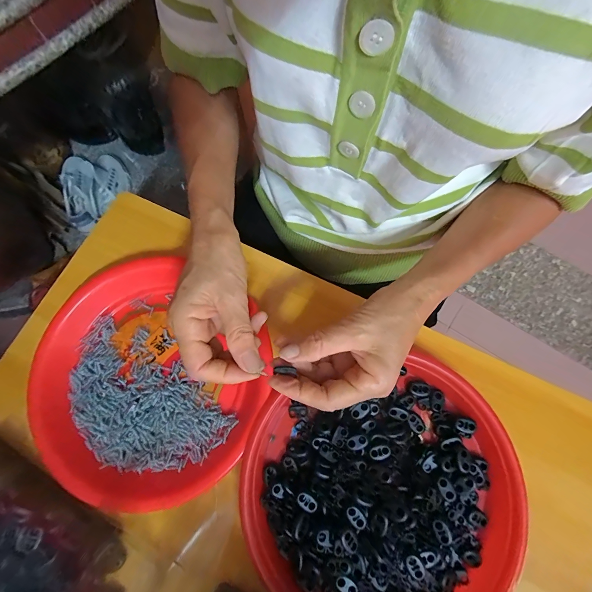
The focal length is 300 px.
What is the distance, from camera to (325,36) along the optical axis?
172 mm

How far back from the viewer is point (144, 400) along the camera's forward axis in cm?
29.8

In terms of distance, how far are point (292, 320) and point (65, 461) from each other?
24.9 cm

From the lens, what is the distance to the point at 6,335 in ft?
2.643

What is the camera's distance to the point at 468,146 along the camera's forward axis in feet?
0.602

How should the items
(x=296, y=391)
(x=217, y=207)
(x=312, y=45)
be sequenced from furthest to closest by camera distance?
1. (x=217, y=207)
2. (x=296, y=391)
3. (x=312, y=45)

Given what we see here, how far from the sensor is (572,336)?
2.669 ft

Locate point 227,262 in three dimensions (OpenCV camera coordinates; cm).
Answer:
(-5.2, -2.5, 22.8)

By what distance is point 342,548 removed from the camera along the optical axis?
0.242 meters

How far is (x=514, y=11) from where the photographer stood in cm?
13.4

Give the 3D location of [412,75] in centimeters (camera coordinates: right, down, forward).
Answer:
(6.7, -12.6, 17.3)

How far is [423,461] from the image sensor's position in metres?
0.280

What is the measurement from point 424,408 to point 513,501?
0.324 ft

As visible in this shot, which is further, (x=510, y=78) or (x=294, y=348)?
(x=294, y=348)

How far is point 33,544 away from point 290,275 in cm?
32.2

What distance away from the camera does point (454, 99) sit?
0.168 m

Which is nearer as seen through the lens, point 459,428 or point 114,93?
point 459,428

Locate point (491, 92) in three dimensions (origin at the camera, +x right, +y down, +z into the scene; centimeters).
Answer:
(10.2, -10.6, 15.8)

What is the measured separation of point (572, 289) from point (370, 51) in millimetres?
1005

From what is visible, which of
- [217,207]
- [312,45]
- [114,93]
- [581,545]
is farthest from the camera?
[114,93]

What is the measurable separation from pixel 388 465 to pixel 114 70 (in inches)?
35.91

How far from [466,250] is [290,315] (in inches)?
7.01

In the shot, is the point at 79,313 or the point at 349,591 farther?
the point at 79,313
